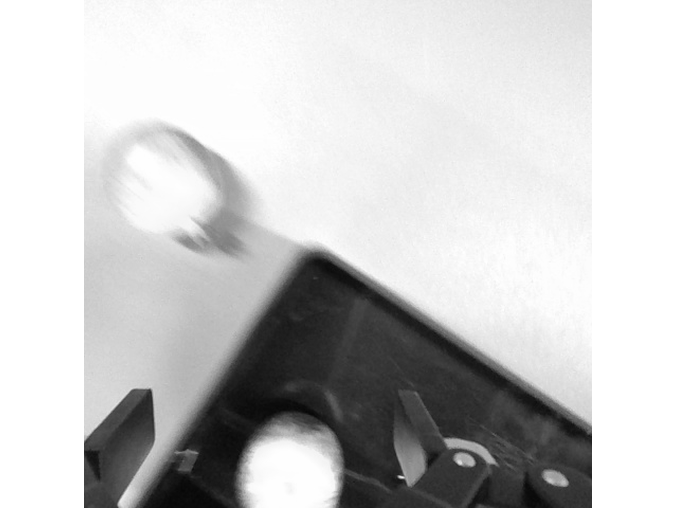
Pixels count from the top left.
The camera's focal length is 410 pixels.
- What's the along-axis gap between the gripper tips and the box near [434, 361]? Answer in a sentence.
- The remaining forward travel before the fingers are even with the box near [434, 361] is 0.147 m.
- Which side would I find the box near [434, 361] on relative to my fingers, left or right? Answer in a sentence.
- For alignment with the box near [434, 361], the direction of travel is right.
